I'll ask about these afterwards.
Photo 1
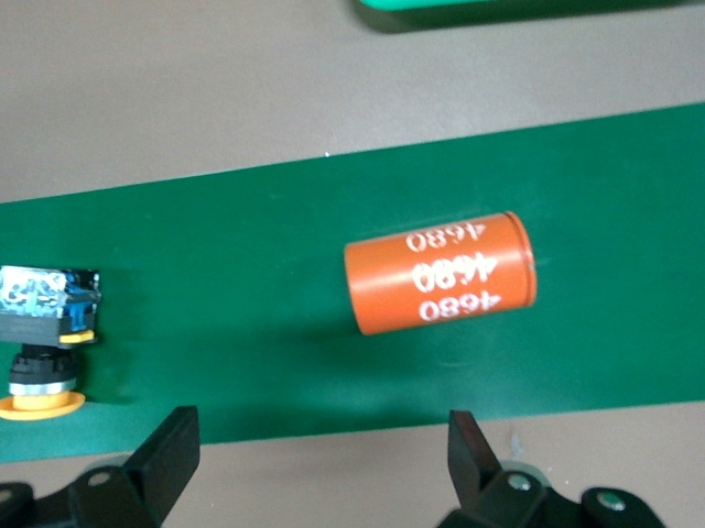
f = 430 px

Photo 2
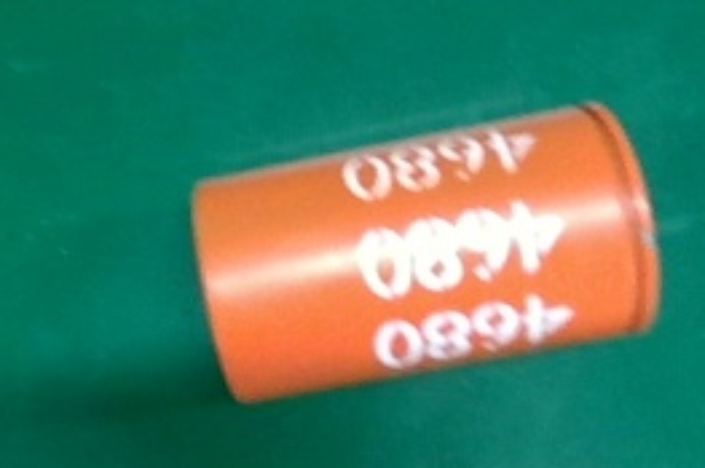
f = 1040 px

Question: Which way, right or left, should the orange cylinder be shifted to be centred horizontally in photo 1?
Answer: Left.

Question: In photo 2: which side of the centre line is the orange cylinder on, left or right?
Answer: Right.

